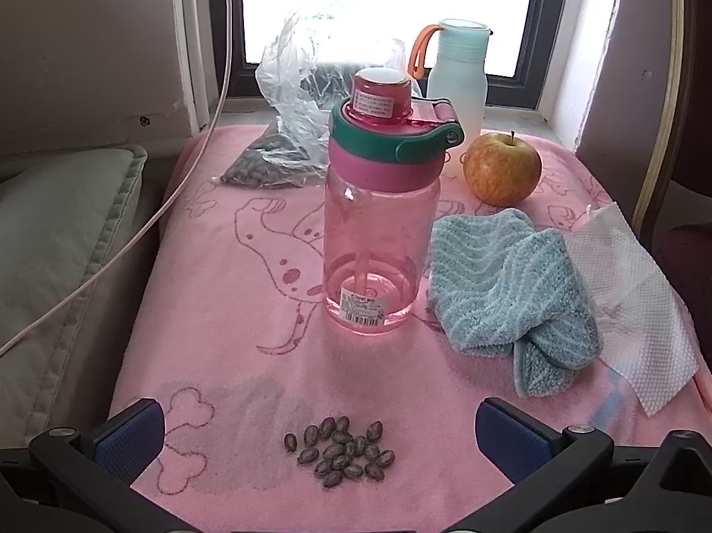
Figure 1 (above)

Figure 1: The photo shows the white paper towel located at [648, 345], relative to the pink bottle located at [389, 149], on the right.
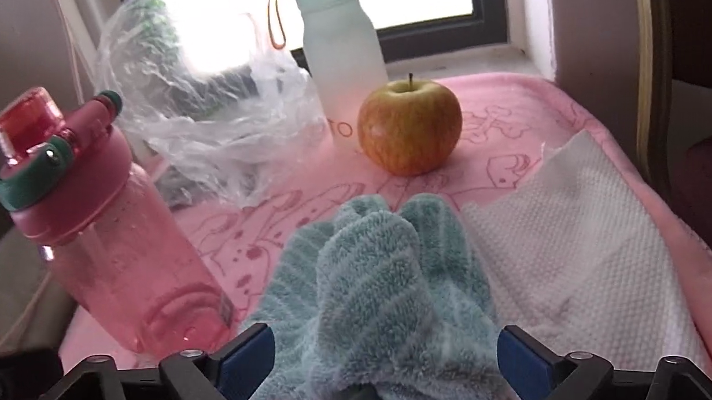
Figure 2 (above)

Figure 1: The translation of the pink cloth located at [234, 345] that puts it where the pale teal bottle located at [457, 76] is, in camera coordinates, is 19.9 cm right, 25.6 cm up and 9.8 cm forward.
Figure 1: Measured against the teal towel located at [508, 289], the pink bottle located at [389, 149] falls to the left in the image.
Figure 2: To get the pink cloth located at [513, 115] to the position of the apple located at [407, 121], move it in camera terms 10.1 cm left, 2.6 cm down and 7.0 cm back.
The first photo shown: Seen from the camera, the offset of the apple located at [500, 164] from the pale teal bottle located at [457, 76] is 3.8 cm right, 9.3 cm down and 0.3 cm back.
